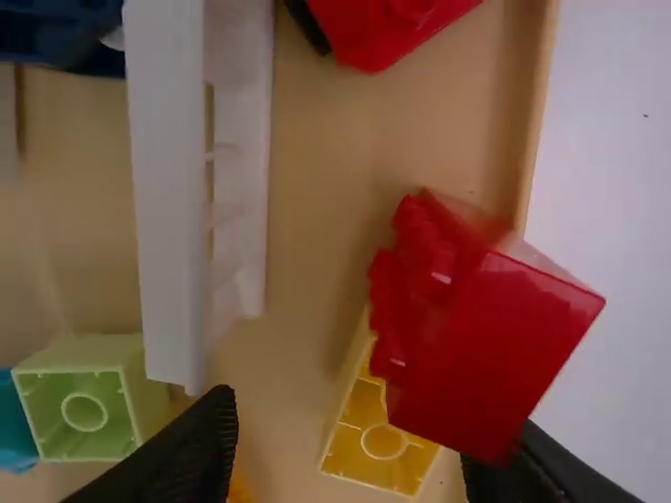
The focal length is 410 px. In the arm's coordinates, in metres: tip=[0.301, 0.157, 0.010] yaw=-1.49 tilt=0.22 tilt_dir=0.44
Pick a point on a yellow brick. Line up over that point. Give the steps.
Yellow brick: pixel (383, 446)
Spot straight below the gripper: (351, 367)
Gap right in the picture ≈ 0.009 m
Gap up in the picture ≈ -0.026 m
Picture right, in the arm's axes = (cos(yaw), sin(yaw)) = (cos(-1.49), sin(-1.49)) = (0.081, -0.997)
Picture up, in the arm's axes = (-sin(yaw), cos(yaw)) = (0.997, 0.081)
Move = gap right × picture right + gap up × picture up = 0.009 × (0.081, -0.997) + (-0.026) × (0.997, 0.081) = (-0.025, -0.011) m
Target = tip + move = (0.301, 0.157) + (-0.025, -0.011) = (0.276, 0.146) m
Distance to move = √((-0.025)² + (-0.011)²) = 0.027 m
Lined up already (within 0.02 m)? 0.027 ≥ 0.02, so no
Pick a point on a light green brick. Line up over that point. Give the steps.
Light green brick: pixel (90, 397)
Spot straight below the gripper: (351, 367)
Gap right in the picture ≈ -0.075 m
Gap up in the picture ≈ -0.011 m
Picture right, in the arm's axes = (cos(yaw), sin(yaw)) = (cos(-1.49), sin(-1.49)) = (0.081, -0.997)
Picture up, in the arm's axes = (-sin(yaw), cos(yaw)) = (0.997, 0.081)
Move = gap right × picture right + gap up × picture up = -0.075 × (0.081, -0.997) + (-0.011) × (0.997, 0.081) = (-0.017, 0.074) m
Target = tip + move = (0.301, 0.157) + (-0.017, 0.074) = (0.284, 0.231) m
Distance to move = √((-0.017)² + 0.074²) = 0.076 m
Lined up already (within 0.02 m)? 0.076 ≥ 0.02, so no
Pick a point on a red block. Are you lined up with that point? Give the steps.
Red block: pixel (493, 351)
Spot straight below the gripper: (351, 367)
Gap right in the picture ≈ 0.023 m
Gap up in the picture ≈ 0.029 m
Picture right, in the arm's axes = (cos(yaw), sin(yaw)) = (cos(-1.49), sin(-1.49)) = (0.081, -0.997)
Picture up, in the arm's axes = (-sin(yaw), cos(yaw)) = (0.997, 0.081)
Move = gap right × picture right + gap up × picture up = 0.023 × (0.081, -0.997) + 0.029 × (0.997, 0.081) = (0.031, -0.021) m
Target = tip + move = (0.301, 0.157) + (0.031, -0.021) = (0.332, 0.136) m
Distance to move = √(0.031² + (-0.021)²) = 0.037 m
Lined up (within 0.02 m)? 0.037 ≥ 0.02, so no
